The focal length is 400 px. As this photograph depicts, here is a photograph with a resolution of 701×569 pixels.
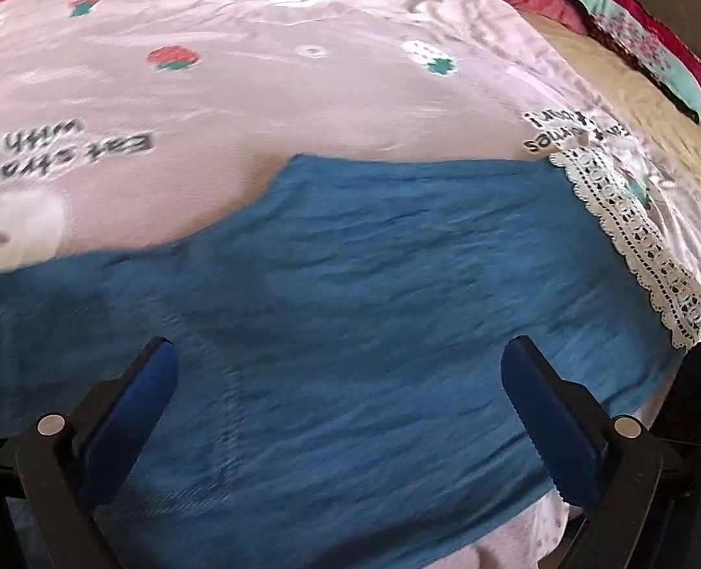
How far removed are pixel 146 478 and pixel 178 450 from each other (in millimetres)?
18

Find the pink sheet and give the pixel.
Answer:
(208,92)

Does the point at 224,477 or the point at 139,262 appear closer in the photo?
the point at 224,477

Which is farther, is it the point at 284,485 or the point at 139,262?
the point at 139,262

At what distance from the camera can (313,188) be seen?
239mm

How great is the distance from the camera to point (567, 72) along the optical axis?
0.475m

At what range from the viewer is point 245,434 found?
0.498 ft

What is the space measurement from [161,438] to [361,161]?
0.690 ft

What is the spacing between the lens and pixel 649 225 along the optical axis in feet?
0.902

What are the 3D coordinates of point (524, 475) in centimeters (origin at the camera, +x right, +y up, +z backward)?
(8.3, -9.4, -16.5)

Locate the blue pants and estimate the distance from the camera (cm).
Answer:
(312, 333), 18.5 cm

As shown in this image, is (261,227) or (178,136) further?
(178,136)

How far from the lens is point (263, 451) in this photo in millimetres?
150

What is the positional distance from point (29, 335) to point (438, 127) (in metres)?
0.346

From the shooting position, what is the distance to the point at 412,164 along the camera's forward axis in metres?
0.280

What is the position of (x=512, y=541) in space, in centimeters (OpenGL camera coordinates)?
(8.5, -13.9, -16.8)

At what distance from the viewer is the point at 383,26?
1.481 feet

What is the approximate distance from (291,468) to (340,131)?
25.1 centimetres

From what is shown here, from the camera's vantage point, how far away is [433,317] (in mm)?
204
